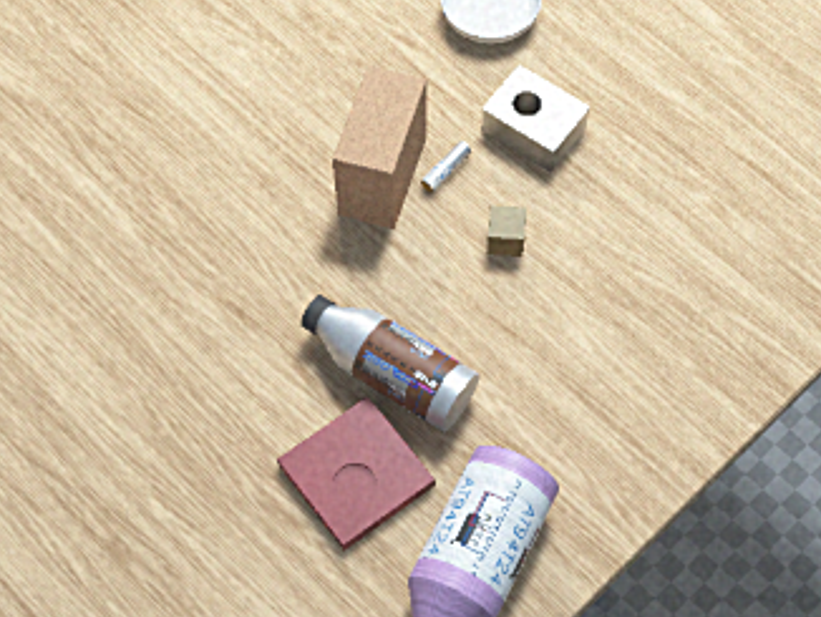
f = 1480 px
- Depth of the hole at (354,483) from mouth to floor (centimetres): 0.3
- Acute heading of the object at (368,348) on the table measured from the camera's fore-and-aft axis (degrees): 55
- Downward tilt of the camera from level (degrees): 63
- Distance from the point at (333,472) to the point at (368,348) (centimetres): 9.8
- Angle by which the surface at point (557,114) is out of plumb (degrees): 89
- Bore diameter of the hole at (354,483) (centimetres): 3.3
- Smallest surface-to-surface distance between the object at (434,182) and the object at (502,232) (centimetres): 5.2
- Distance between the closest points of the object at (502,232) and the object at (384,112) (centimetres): 7.3
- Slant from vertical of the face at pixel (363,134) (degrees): 90
